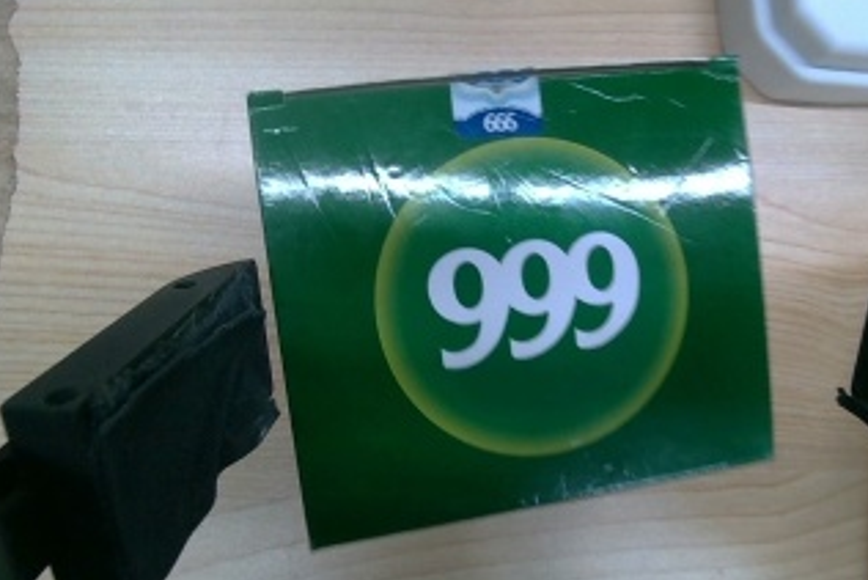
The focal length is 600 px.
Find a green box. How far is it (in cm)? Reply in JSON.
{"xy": [509, 210], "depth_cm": 9.9}
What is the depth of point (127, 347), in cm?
6.6
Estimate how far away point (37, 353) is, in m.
0.16
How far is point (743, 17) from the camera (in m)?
0.18
